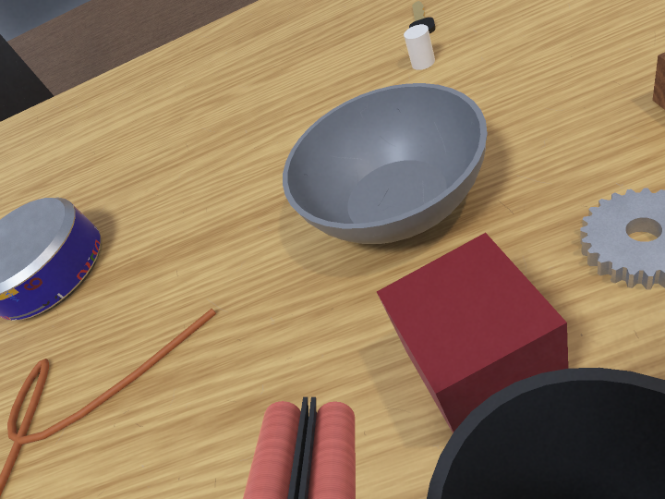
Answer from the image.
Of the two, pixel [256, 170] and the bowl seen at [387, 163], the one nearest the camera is the bowl seen at [387, 163].
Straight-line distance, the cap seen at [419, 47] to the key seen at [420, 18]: 6.9 cm.
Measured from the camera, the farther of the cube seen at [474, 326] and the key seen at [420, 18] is the key.
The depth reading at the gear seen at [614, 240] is 21.9 cm.
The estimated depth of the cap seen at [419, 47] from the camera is 35.3 cm.
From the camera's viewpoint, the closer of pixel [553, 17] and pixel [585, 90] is pixel [585, 90].
